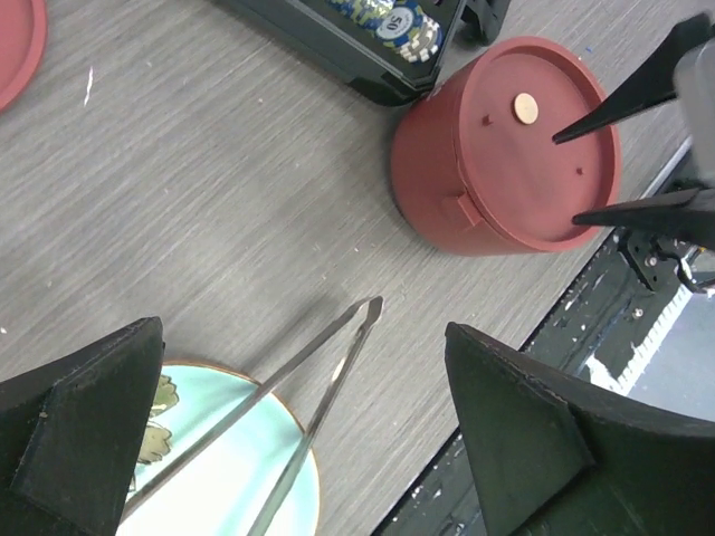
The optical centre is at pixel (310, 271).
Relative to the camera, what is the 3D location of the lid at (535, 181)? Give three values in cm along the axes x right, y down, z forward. [15.3, -6.1, 32.7]
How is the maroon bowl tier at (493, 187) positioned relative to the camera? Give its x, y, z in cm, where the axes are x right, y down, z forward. [11.8, -5.4, 31.1]
